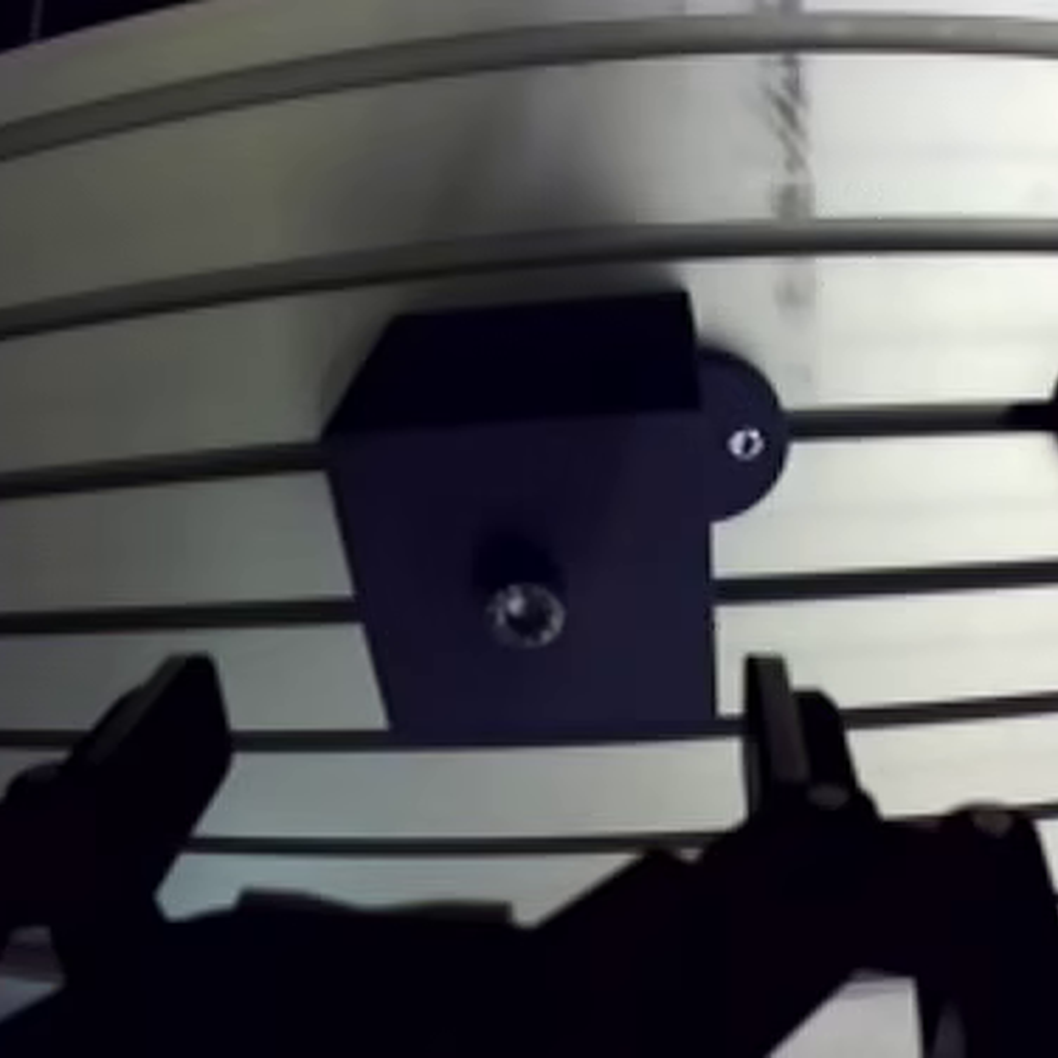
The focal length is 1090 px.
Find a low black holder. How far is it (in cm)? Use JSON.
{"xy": [547, 443], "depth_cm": 20.1}
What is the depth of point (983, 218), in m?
0.246
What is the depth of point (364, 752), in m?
0.333
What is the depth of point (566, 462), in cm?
20.3
